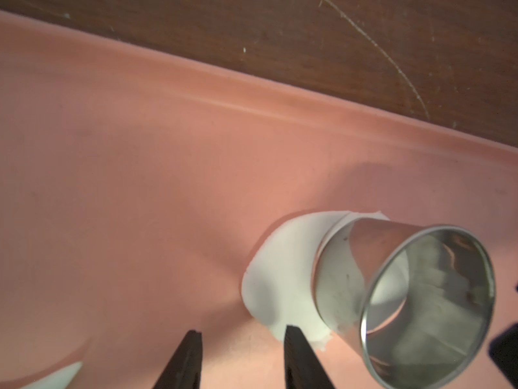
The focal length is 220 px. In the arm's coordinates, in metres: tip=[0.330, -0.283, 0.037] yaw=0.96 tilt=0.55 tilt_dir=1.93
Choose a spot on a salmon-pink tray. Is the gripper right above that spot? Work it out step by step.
Salmon-pink tray: at (116, 164)
Where the gripper would land: (223, 316)
Offset right in the picture: about -0.046 m
Offset up in the picture: about 0.068 m
Picture right, in the arm's axes = (cos(yaw), sin(yaw)) = (cos(0.96), sin(0.96)) = (0.574, 0.819)
Picture up, in the arm's axes = (-sin(yaw), cos(yaw)) = (-0.819, 0.574)
Move = offset right * picture right + offset up * picture up = -0.046 * (0.574, 0.819) + 0.068 * (-0.819, 0.574) = (-0.082, 0.001) m
Target = tip + move = (0.330, -0.283) + (-0.082, 0.001) = (0.248, -0.282) m
Distance to move = sqrt((-0.082)^2 + 0.001^2) = 0.082 m
Lined up (within 0.02 m)? 0.082 >= 0.02, so no
